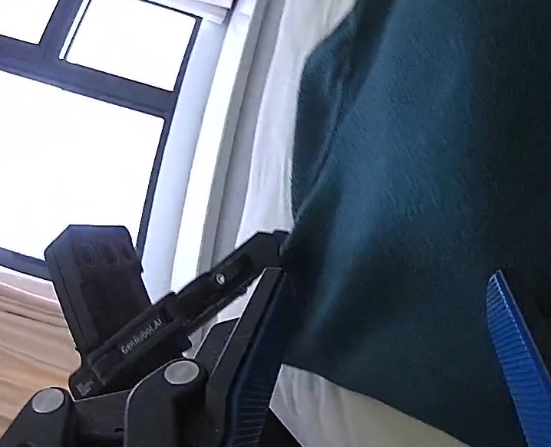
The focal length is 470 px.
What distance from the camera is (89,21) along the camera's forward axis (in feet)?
7.740

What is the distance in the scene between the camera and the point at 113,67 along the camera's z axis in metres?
2.393

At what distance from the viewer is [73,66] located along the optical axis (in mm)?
2334

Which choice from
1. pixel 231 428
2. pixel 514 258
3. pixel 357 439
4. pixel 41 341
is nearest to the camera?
pixel 231 428

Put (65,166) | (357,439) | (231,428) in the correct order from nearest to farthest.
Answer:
1. (231,428)
2. (357,439)
3. (65,166)

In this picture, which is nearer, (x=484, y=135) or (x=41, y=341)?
(x=484, y=135)

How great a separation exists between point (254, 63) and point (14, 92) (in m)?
1.584

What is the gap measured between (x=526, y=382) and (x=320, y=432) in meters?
0.228

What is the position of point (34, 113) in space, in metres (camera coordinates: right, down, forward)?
(-1.309, -0.525, 2.268)

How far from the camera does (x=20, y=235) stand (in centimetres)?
215.7

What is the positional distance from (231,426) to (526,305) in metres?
0.074

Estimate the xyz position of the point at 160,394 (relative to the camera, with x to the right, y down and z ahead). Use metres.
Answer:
(-0.023, 0.032, 0.085)

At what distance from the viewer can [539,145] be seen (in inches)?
5.43

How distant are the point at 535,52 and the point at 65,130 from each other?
8.259 ft

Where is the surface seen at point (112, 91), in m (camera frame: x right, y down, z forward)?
(-0.896, -0.662, 2.386)

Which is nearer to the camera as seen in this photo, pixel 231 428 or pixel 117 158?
pixel 231 428

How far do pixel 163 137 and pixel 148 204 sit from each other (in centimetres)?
35.1

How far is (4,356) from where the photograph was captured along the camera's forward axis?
1.770 metres

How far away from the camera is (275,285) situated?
0.418 ft

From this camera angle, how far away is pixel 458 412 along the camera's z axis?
0.155 metres

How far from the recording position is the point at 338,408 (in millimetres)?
274

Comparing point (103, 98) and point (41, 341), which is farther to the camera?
point (103, 98)

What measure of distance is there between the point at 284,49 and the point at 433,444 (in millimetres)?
530
